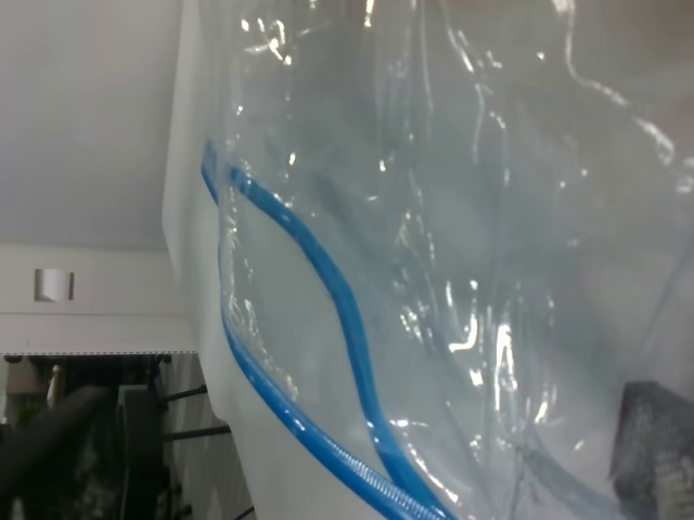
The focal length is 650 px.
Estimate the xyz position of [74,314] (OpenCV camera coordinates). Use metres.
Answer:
(-0.620, 0.116, 1.510)

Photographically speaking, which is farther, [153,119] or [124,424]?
[153,119]

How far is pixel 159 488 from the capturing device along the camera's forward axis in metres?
0.556

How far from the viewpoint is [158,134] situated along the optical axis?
34.05 inches

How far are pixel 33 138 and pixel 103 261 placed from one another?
688 millimetres

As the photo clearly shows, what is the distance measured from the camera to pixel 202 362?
570 mm

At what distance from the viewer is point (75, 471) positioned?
0.101 m

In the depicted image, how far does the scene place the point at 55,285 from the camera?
4.818 feet

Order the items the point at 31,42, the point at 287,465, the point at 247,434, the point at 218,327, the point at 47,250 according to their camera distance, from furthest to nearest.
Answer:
the point at 47,250 → the point at 31,42 → the point at 218,327 → the point at 247,434 → the point at 287,465

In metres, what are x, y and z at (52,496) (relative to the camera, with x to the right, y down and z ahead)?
(-0.042, 0.033, 0.095)

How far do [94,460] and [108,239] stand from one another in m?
0.859

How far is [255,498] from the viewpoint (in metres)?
0.399

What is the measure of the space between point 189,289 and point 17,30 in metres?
0.389

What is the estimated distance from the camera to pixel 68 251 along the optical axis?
1441 mm

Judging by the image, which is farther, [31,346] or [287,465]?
[31,346]

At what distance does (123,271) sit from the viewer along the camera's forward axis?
149.6 centimetres

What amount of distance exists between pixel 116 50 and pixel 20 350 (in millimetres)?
957

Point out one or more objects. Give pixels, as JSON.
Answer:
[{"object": "zipper strip", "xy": [347, 314]}]
